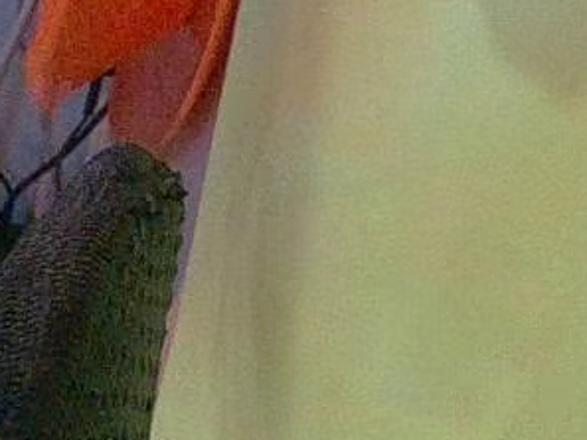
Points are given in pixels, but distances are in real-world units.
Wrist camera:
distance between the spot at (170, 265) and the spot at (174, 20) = 23.4 cm
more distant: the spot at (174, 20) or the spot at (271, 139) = the spot at (174, 20)
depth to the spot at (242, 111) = 24.6 cm
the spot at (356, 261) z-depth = 18.9 cm
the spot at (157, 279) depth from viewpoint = 9.3 cm
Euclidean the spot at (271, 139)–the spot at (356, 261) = 6.1 cm
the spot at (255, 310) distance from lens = 23.8 cm
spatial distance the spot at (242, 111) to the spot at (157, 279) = 15.8 cm
